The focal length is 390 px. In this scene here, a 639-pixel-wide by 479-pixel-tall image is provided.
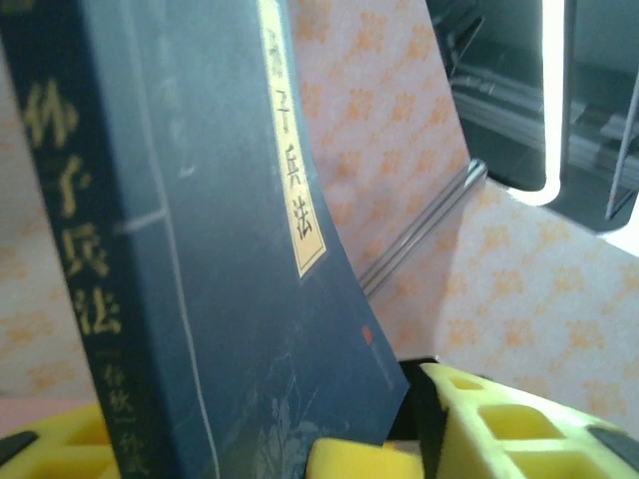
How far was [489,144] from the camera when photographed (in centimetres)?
326.9

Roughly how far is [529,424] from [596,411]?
669 millimetres

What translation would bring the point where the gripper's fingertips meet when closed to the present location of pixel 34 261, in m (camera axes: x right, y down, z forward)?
(-0.306, -0.011, 0.330)

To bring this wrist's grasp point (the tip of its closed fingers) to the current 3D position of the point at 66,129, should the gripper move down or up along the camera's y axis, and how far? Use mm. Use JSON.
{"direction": "up", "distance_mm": 49}

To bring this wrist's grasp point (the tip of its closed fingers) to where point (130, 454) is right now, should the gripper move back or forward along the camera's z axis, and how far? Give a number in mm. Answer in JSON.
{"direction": "back", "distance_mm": 36}

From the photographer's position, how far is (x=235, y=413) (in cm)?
8.3

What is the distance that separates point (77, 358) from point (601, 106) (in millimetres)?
2846

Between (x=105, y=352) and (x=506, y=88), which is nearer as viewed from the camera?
(x=105, y=352)

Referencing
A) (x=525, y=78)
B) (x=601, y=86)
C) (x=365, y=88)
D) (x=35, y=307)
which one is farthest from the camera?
(x=525, y=78)

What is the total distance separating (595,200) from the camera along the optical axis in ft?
8.704

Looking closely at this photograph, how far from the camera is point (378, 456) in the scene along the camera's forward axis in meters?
0.114

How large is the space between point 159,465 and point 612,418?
71.5 centimetres

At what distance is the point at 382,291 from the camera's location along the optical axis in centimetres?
81.7

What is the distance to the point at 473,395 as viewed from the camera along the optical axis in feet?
0.241

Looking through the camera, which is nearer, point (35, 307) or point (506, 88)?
point (35, 307)

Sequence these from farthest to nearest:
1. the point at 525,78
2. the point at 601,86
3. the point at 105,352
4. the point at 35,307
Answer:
the point at 525,78 > the point at 601,86 > the point at 35,307 > the point at 105,352

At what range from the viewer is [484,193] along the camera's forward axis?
792 millimetres

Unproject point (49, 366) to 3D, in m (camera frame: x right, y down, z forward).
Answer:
(-0.346, 0.165, 0.507)

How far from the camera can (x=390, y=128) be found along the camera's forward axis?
0.623m

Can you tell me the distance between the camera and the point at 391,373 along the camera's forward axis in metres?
0.171

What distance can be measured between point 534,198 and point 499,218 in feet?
8.041

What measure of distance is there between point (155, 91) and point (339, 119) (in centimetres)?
51.9

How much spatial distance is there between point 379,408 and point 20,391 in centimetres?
54.7

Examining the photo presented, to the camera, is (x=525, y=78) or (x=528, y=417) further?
(x=525, y=78)

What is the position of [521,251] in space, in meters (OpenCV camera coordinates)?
(0.379, 0.021, 0.714)

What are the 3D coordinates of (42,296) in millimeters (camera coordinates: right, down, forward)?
(-315, 65, 450)

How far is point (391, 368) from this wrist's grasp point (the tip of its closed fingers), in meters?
0.087
